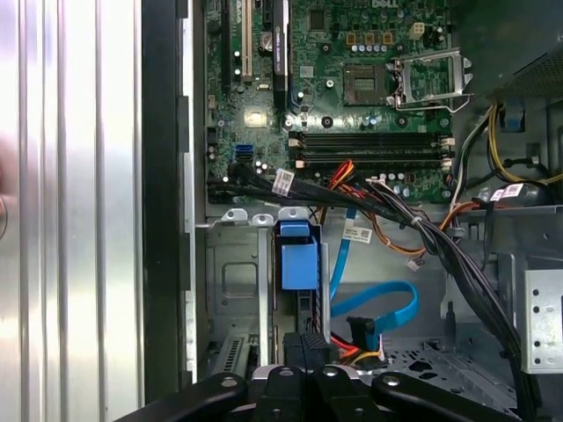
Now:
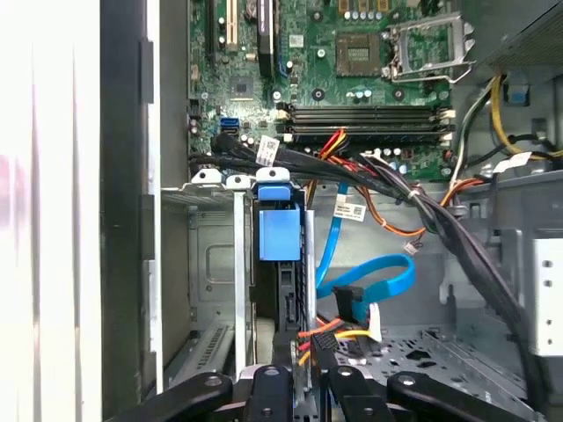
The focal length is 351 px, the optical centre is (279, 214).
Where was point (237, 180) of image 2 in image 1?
[262, 219]
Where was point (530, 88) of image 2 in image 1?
[525, 115]
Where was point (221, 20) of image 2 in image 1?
[236, 53]
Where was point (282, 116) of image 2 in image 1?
[294, 144]
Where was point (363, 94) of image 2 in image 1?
[369, 122]
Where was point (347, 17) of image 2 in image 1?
[354, 49]
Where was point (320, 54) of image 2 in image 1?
[329, 84]
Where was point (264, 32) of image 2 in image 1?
[279, 72]
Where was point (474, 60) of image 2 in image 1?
[472, 92]
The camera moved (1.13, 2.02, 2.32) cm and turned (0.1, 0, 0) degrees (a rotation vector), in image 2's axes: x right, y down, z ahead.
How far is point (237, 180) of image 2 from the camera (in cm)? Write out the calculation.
Match in image 1: (262, 219)
Lens distortion: small
With the camera's turn undone = (262, 219) rotated by (-0.1, 0, 0) degrees = (262, 220)
Shift in y = 220 - 180 = 40 px
Pixels from centre = 220 - 214 = 6 px
Depth = (focal length × move down - pixels from centre × move ahead) / shift = (351 × 2.02 - 6 × 2.32) / 40 = (709.02 - 13.92) / 40 = 695.1 / 40 = 17.4 cm
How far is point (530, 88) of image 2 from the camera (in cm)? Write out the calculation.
Match in image 1: (525, 115)
Lens distortion: small
With the camera's turn undone = (525, 115) rotated by (-0.1, 0, 0) degrees = (525, 116)
Shift in y = 116 - 88 = 28 px
Pixels from centre = 116 - 214 = -98 px
Depth = (focal length × move down - pixels from centre × move ahead) / shift = (351 × 2.02 - (-98) × 2.32) / 28 = (709.02 - (-227.36)) / 28 = 936.38 / 28 = 33.4 cm
